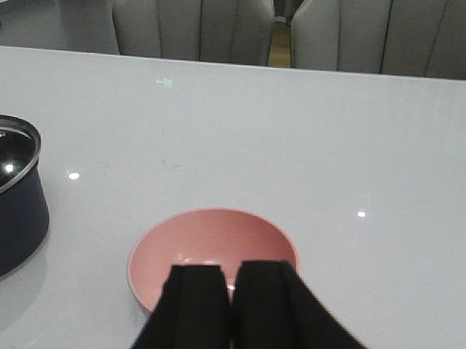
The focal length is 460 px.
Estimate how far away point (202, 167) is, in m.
0.599
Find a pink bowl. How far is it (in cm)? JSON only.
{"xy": [224, 238], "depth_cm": 42.4}
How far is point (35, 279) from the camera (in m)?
0.435
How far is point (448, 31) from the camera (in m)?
1.130
